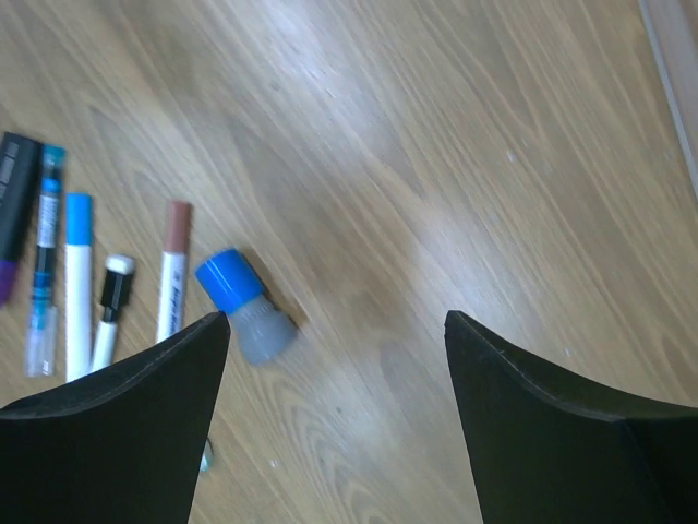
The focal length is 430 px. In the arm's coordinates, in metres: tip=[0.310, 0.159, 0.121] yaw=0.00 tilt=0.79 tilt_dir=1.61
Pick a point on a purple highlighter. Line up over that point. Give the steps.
Purple highlighter: pixel (20, 152)
Spot straight below the gripper: (349, 281)
Gap right in the picture ≈ -0.189 m
Gap up in the picture ≈ 0.079 m
Picture right, in the arm's axes = (cos(yaw), sin(yaw)) = (cos(0.00), sin(0.00)) = (1.000, 0.000)
Picture up, in the arm's axes = (-sin(yaw), cos(yaw)) = (0.000, 1.000)
Move = gap right × picture right + gap up × picture up = -0.189 × (1.000, 0.000) + 0.079 × (0.000, 1.000) = (-0.189, 0.079) m
Goal = tip + move = (0.310, 0.159) + (-0.189, 0.079) = (0.121, 0.238) m
Distance to move = √((-0.189)² + 0.079²) = 0.205 m
Lined up before moving (within 0.02 m)? 0.205 ≥ 0.02, so no
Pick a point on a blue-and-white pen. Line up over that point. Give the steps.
Blue-and-white pen: pixel (41, 317)
Spot straight below the gripper: (349, 281)
Gap right in the picture ≈ -0.190 m
Gap up in the picture ≈ -0.020 m
Picture right, in the arm's axes = (cos(yaw), sin(yaw)) = (cos(0.00), sin(0.00)) = (1.000, 0.000)
Picture up, in the arm's axes = (-sin(yaw), cos(yaw)) = (0.000, 1.000)
Move = gap right × picture right + gap up × picture up = -0.190 × (1.000, 0.000) + (-0.020) × (0.000, 1.000) = (-0.190, -0.020) m
Goal = tip + move = (0.310, 0.159) + (-0.190, -0.020) = (0.120, 0.139) m
Distance to move = √((-0.190)² + (-0.020)²) = 0.191 m
Lined up before moving (within 0.02 m)? 0.191 ≥ 0.02, so no
